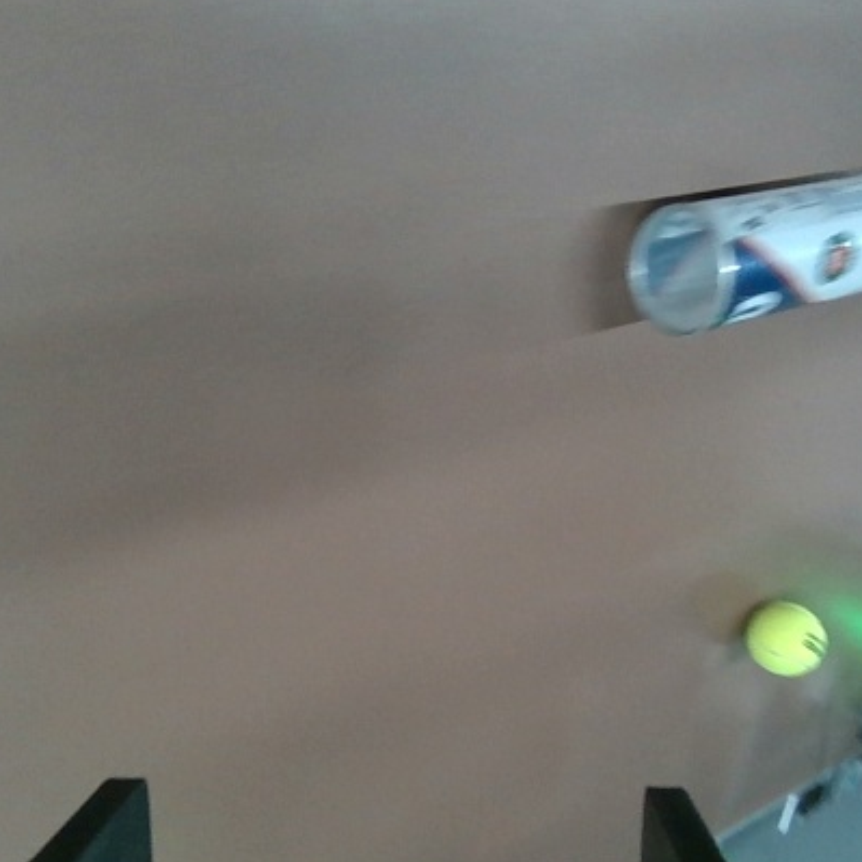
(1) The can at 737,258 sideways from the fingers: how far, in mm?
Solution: 171 to the right
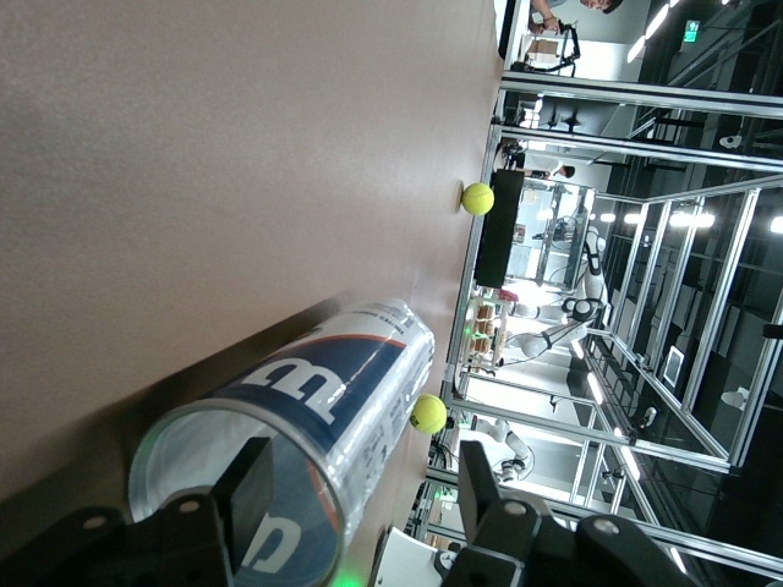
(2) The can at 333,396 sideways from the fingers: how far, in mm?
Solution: 12 to the left
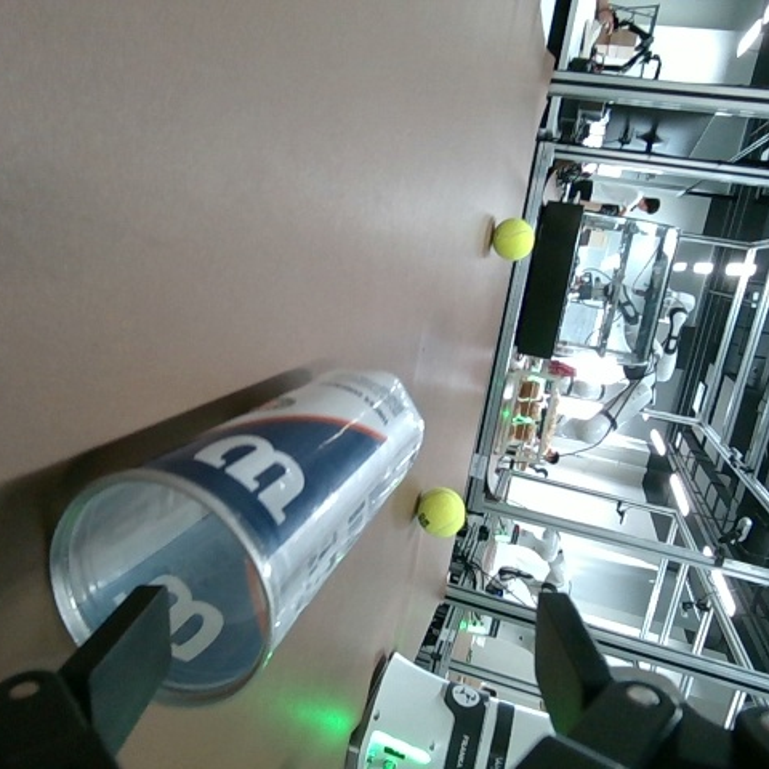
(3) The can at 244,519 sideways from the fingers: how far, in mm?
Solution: 35 to the left
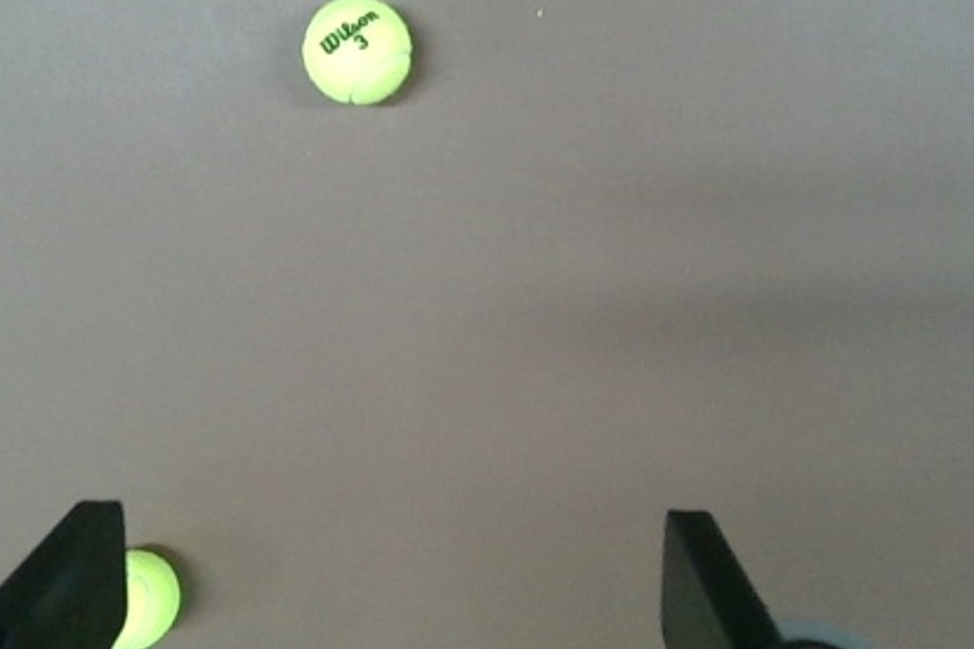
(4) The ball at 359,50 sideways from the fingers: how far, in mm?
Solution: 47 to the left
